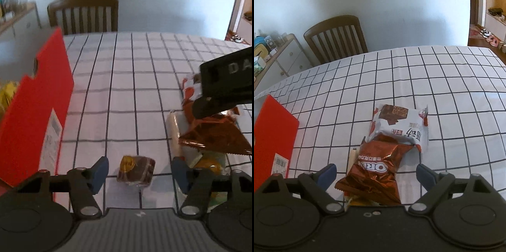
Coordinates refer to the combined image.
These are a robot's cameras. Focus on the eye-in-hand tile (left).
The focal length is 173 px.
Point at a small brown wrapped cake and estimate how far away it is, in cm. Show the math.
Position in the image: (136, 168)
Edge pixels: (119, 166), (153, 174)
Span in the image = sqrt((153 - 119)^2 + (174 - 166)^2) = 35 px
Actual span ≈ 3.4 cm
Distance = focal length * actual span / span in the image = 173 * 3.4 / 35 = 16.8 cm
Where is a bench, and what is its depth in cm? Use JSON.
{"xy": [83, 1], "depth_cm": 75.0}
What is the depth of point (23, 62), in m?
0.22
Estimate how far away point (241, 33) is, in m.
2.17
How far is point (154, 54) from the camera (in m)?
0.34
